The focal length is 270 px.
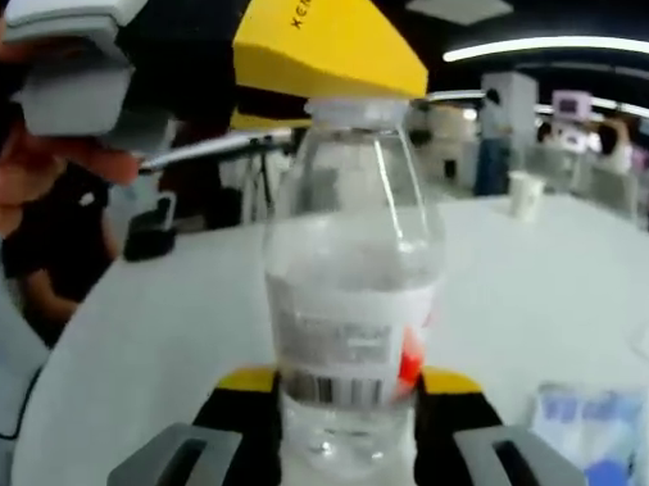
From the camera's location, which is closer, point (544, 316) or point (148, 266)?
point (544, 316)

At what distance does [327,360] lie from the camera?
73 millimetres

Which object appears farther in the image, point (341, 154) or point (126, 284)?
point (126, 284)

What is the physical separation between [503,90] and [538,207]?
542.4cm

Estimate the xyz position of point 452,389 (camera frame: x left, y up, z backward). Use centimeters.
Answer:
(-4.5, -5.3, -8.0)

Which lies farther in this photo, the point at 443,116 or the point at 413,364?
the point at 443,116

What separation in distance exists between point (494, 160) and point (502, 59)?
3.02 m

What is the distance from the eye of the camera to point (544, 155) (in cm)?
177.9

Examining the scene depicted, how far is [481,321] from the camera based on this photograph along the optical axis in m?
0.20

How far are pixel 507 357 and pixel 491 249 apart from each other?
0.653 ft

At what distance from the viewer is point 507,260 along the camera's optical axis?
0.29 metres

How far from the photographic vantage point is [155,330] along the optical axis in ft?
0.70

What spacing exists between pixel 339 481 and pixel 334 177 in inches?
5.57

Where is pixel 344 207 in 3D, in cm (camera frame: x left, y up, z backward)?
(-0.5, 0.9, -6.8)

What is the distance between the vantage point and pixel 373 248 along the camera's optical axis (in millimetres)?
66

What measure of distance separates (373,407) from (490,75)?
6034mm

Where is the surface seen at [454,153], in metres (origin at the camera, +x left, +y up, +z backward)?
(-2.199, 1.555, -4.098)

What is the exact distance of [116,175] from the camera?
0.07 metres

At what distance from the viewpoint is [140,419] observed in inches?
4.88

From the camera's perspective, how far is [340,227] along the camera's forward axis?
6.8 cm

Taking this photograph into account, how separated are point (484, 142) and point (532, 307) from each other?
10.834ft

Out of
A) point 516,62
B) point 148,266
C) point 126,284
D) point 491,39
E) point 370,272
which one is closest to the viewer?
point 370,272

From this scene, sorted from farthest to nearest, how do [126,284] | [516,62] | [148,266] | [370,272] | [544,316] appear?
[516,62] > [148,266] > [126,284] > [544,316] > [370,272]
